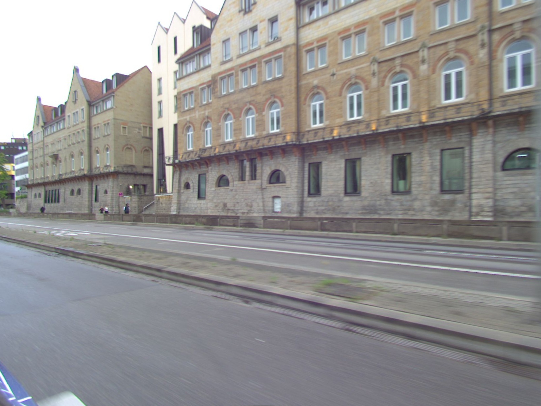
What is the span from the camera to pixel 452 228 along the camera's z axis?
14566 mm

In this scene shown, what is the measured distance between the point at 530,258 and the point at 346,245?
610cm

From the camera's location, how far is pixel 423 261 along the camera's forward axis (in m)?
9.62

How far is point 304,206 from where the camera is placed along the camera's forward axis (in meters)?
24.0

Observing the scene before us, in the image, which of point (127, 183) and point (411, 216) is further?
point (127, 183)

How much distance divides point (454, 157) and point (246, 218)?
12654mm

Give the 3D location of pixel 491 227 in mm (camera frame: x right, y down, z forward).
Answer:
(8855, 956, 13658)

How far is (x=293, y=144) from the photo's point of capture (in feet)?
79.3

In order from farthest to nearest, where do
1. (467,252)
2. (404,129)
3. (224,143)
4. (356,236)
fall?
(224,143)
(404,129)
(356,236)
(467,252)

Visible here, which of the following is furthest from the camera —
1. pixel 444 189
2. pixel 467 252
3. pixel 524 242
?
pixel 444 189

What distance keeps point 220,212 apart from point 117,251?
18533 millimetres

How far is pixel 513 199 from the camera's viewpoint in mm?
16323

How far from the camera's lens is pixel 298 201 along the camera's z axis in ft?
78.4

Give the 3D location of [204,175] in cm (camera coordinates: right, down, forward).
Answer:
(-624, -251, 3155)

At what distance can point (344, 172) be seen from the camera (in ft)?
72.8

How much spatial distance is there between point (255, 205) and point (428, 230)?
13.8 meters

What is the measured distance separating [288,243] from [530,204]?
11436 millimetres

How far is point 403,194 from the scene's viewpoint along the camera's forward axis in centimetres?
1964

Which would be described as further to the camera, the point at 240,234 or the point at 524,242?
the point at 240,234

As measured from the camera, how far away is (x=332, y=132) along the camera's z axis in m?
22.9

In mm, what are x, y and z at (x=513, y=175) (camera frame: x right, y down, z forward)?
(11594, -1275, 16280)

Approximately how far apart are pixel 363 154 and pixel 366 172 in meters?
1.14

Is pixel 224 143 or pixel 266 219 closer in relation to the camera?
pixel 266 219
